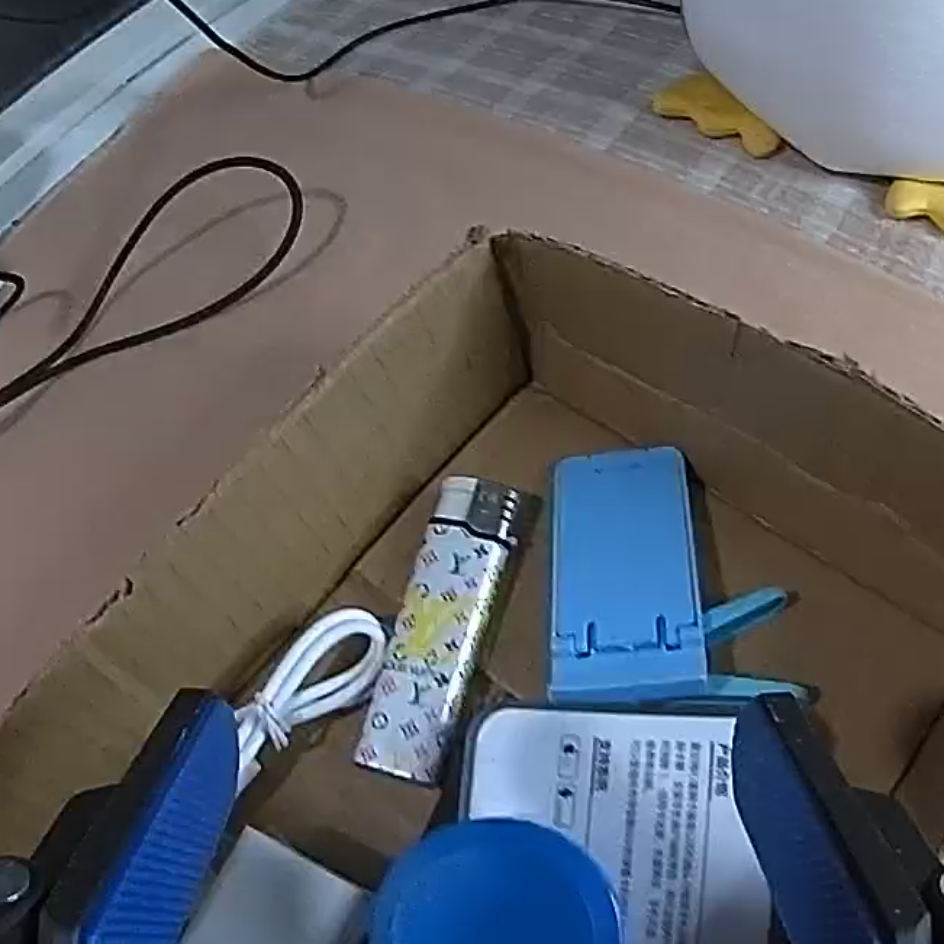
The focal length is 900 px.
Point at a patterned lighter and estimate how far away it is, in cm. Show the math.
Location: (438, 641)
Edges: (394, 777), (493, 481)
Size in the image = √((493 − 394)² + (777 − 481)²) = 312 px
Real size ≈ 8.3 cm
Distance from the camera = focal length × real size / size in the image = 900 × 8.3 / 312 = 23.9 cm
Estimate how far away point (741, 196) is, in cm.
31.3
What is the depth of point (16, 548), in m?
0.29
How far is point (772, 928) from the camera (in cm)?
16.1
